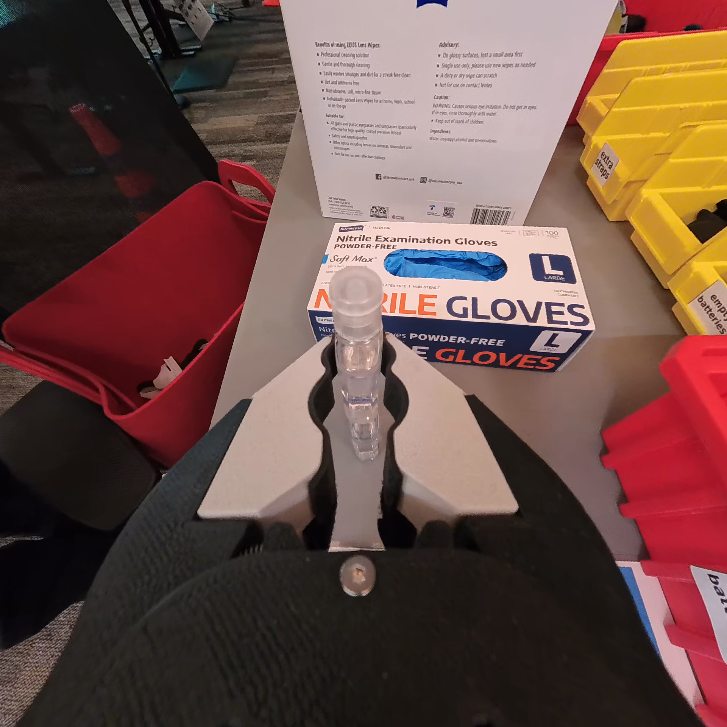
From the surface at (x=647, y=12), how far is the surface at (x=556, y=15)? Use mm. 714 mm
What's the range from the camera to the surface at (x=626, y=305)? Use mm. 296 mm
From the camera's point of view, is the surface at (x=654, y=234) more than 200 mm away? yep
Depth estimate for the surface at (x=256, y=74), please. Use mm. 2827 mm
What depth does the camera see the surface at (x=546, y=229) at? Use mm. 267 mm
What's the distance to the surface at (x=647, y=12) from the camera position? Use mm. 589 mm
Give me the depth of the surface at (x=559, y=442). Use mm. 235 mm
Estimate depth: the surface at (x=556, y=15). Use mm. 209 mm
